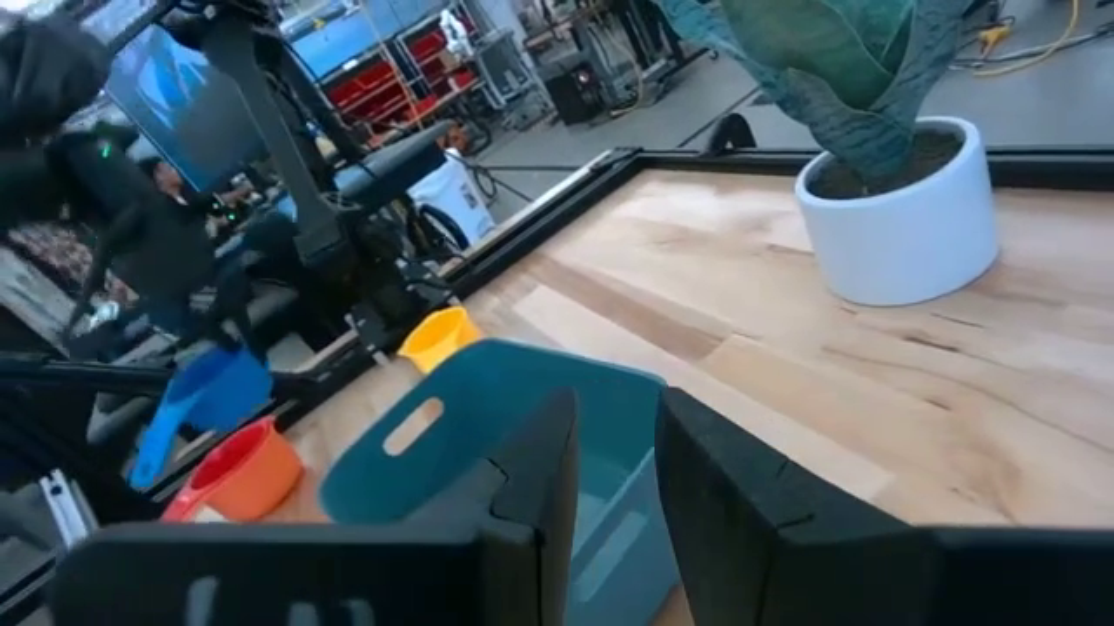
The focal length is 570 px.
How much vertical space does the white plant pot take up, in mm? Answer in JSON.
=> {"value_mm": 71}
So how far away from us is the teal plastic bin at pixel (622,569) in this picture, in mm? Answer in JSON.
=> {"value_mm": 226}
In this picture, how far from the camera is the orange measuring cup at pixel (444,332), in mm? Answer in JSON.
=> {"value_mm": 578}
